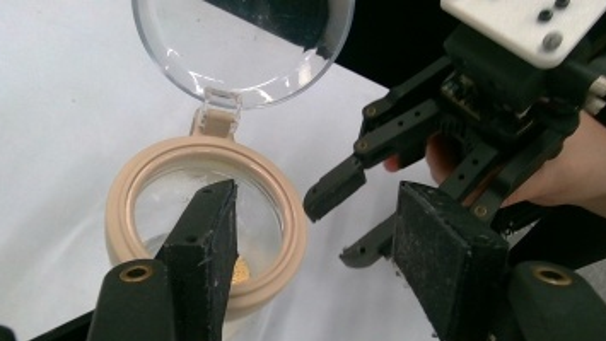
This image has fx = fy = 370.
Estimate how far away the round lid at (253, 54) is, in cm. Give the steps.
Actual size ≈ 7.2 cm
Edge pixels: (151, 54), (335, 54)
Size in the image = 335 - 151 = 184 px
Distance from the camera = focal length · actual size / size in the image = 370 · 7.2 / 184 = 14.5 cm
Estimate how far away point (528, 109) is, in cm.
16.8
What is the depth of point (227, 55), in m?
0.153
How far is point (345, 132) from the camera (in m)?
0.342
